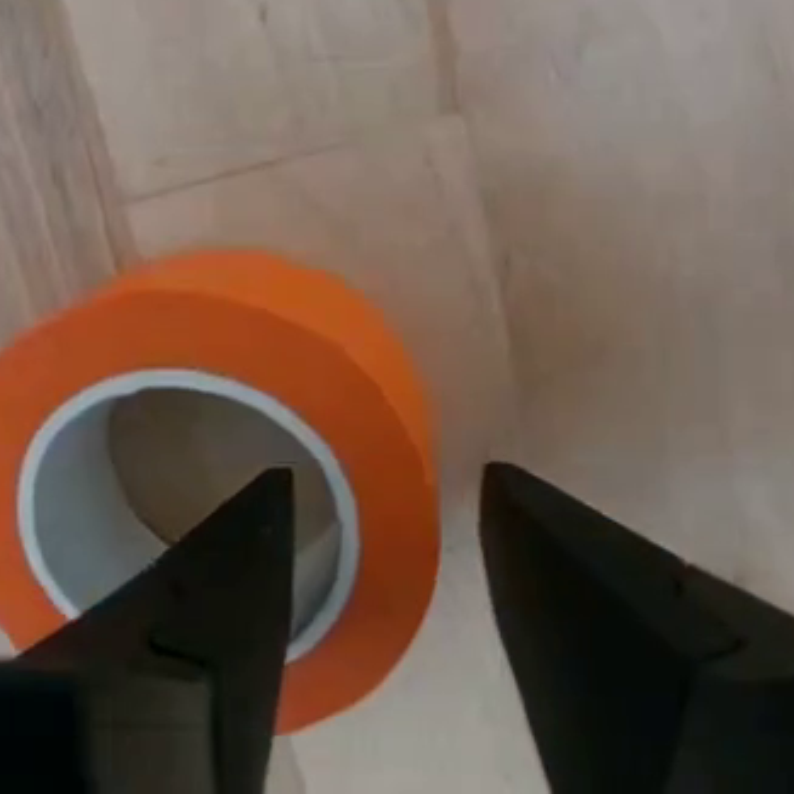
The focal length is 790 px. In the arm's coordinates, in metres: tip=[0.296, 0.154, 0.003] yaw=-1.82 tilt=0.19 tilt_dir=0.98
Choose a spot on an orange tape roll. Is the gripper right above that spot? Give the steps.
Orange tape roll: pixel (195, 467)
Where the gripper would land: (386, 495)
Gap right in the image ≈ -0.028 m
Gap up in the image ≈ 0.001 m
Image right, in the arm's axes = (cos(yaw), sin(yaw)) = (cos(-1.82), sin(-1.82)) = (-0.247, -0.969)
Image up, in the arm's axes = (-sin(yaw), cos(yaw)) = (0.969, -0.247)
Move = gap right × image right + gap up × image up = -0.028 × (-0.247, -0.969) + 0.001 × (0.969, -0.247) = (0.008, 0.027) m
Goal = tip + move = (0.296, 0.154) + (0.008, 0.027) = (0.304, 0.181) m
Length of the move = √(0.008² + 0.027²) = 0.028 m
Lined up (within 0.02 m)? 0.028 ≥ 0.02, so no
